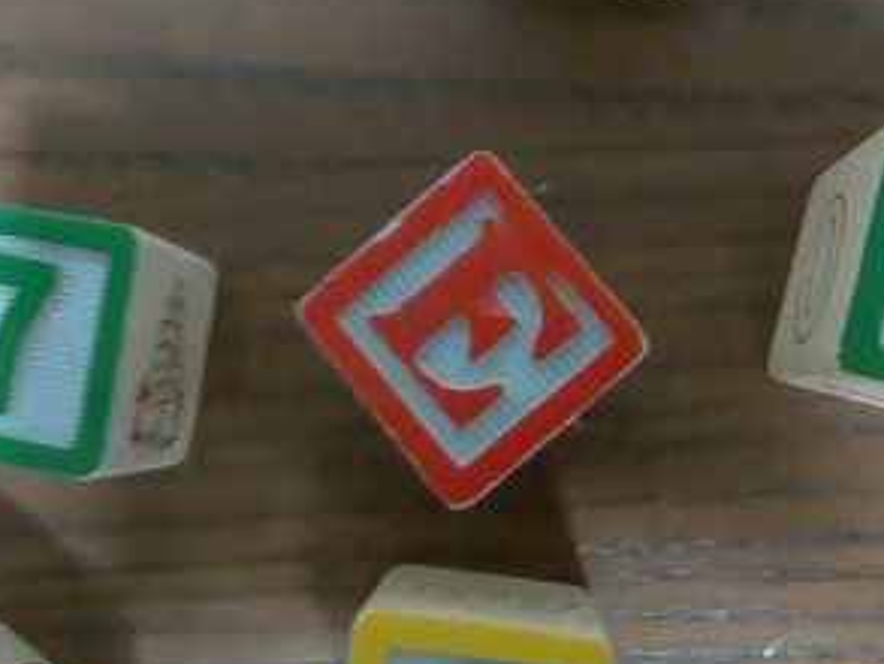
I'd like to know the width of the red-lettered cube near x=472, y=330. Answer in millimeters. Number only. 29
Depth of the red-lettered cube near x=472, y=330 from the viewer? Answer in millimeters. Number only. 109
